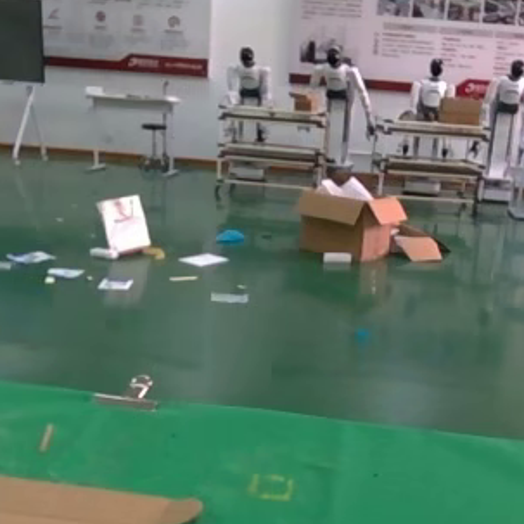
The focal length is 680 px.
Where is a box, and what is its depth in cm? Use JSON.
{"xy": [336, 222], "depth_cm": 391.1}
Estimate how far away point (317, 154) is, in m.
4.75
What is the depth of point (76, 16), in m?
4.99
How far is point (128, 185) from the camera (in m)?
5.04
